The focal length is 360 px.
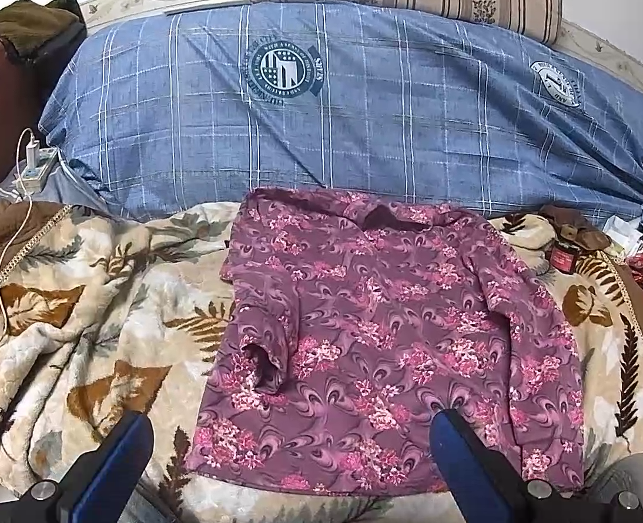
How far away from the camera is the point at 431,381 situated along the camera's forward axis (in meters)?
0.351

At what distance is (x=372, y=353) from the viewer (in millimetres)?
385

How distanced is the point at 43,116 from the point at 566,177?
1.215 metres

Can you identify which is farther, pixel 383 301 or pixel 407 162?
pixel 407 162

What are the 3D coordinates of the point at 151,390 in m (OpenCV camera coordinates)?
(-0.189, 0.140, 0.351)

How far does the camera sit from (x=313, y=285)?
491 mm

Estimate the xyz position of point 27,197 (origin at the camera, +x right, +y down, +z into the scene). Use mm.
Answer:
(-571, -152, 534)

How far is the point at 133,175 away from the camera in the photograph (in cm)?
63.6

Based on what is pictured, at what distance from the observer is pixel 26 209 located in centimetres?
45.9

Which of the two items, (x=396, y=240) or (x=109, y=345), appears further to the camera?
(x=396, y=240)

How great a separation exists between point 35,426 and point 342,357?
0.378 meters

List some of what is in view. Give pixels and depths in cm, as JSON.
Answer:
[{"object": "blue checked quilt", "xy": [355, 109], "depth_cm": 63.2}, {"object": "purple floral shirt", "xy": [384, 338], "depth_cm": 40.9}, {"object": "leaf-patterned blanket", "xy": [84, 327], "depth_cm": 40.2}]

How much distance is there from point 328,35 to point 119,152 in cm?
46.1

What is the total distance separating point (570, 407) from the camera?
12.39 inches

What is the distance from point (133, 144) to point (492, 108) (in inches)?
27.89

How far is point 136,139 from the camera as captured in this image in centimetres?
62.0

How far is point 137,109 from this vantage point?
60.9cm
